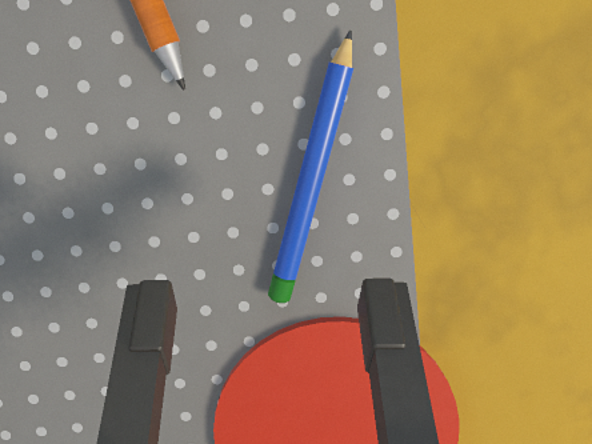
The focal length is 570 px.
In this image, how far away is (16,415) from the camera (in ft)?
0.724

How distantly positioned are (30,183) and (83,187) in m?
0.019

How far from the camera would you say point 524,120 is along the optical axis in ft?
0.638

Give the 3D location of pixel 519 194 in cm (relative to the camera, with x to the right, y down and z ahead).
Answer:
(7.8, -1.0, 20.2)

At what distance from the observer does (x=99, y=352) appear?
214 mm

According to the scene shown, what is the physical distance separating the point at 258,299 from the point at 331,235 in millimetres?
36

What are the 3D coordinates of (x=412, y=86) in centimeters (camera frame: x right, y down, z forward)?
(3.9, -4.6, 19.0)

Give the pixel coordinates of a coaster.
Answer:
(312, 420)

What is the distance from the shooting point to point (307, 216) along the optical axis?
0.193 metres

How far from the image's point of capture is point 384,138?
194mm

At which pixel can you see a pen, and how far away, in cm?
(312,172), 18.8 cm

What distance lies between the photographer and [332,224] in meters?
0.202

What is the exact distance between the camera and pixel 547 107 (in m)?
0.193

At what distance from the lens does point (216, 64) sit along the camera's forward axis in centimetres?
18.5
